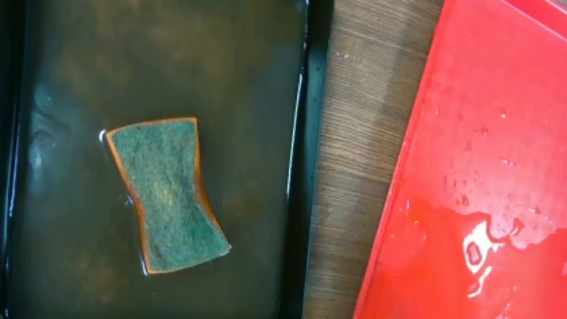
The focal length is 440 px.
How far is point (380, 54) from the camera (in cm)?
34.0
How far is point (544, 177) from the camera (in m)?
0.40
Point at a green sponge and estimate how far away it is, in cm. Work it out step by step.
Position in the image: (153, 145)
Edge pixels: (149, 122), (188, 266)
Size in the image = sqrt((188 - 149)**2 + (266 - 122)**2) = 149 px
Actual size ~ 9.0 cm
Depth = focal length * actual size / size in the image = 440 * 9.0 / 149 = 26.6 cm
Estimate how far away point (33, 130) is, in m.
0.26
